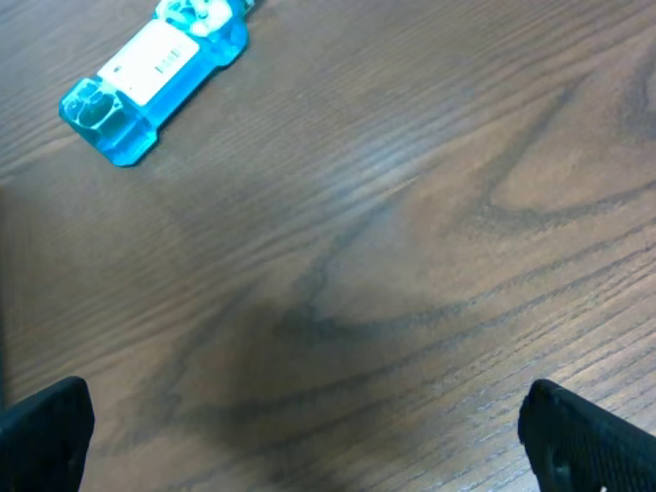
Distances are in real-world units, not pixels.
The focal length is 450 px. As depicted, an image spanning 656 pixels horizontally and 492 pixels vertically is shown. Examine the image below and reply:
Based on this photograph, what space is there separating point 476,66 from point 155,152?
0.212 metres

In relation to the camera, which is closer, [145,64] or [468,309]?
[468,309]

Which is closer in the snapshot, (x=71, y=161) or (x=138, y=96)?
(x=138, y=96)

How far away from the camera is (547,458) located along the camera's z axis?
88 mm

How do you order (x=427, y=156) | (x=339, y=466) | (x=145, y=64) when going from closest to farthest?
(x=339, y=466)
(x=427, y=156)
(x=145, y=64)

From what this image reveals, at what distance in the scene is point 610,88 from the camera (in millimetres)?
249

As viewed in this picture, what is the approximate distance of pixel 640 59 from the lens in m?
0.253

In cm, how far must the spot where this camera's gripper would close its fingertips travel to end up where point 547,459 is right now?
5.0

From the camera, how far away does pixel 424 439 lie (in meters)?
0.199

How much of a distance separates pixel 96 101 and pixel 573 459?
11.28 inches

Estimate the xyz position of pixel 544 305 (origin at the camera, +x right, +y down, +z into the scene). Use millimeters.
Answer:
(100, 28, 211)

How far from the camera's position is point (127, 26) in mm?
355

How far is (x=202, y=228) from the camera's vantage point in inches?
10.36

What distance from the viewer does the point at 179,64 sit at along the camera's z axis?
284mm

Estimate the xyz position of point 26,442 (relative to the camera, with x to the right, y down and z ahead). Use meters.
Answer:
(-0.051, 0.033, 0.072)

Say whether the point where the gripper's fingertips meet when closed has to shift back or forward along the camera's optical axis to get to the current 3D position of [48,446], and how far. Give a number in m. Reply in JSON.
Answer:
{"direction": "back", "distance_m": 0.017}

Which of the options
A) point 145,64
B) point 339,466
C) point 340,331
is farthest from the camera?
point 145,64

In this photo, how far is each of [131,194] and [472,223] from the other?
210mm

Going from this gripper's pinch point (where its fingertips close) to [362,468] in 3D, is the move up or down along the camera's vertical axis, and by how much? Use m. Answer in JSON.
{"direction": "down", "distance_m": 0.065}

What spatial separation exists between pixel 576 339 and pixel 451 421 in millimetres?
67

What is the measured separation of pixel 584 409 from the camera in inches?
3.12

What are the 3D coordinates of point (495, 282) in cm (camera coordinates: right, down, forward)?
(8.1, 1.8, 22.0)

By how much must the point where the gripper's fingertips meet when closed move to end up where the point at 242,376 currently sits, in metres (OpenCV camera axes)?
(-0.037, 0.033, 0.129)

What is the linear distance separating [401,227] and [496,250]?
0.049 metres

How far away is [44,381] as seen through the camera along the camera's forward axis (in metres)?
0.242

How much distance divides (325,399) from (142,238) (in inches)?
5.87
